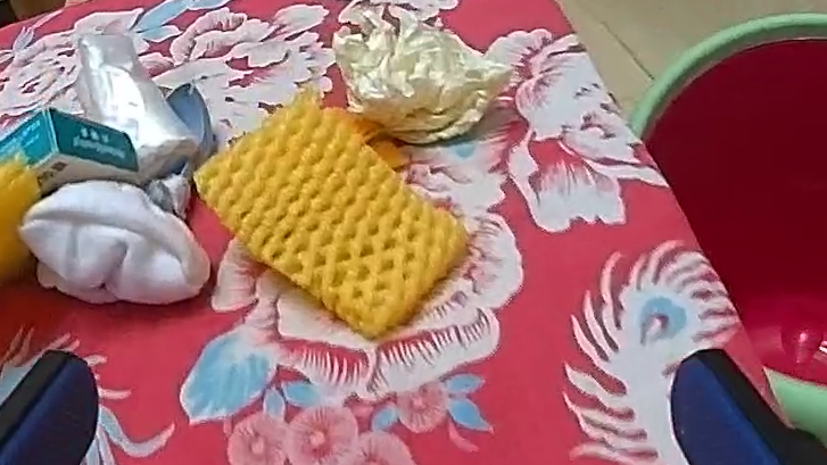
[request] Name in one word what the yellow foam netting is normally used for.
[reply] Cushioning
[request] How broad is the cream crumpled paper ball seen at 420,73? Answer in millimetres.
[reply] 68
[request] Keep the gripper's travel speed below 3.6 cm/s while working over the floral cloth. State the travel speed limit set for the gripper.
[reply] 3.6 cm/s
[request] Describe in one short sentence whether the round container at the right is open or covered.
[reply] The round container is open at the top.
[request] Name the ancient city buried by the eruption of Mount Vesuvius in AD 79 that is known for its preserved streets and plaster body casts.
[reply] Pompeii
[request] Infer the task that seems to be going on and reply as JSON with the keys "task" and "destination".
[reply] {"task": "clearing discarded items off a surface", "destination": "bin"}
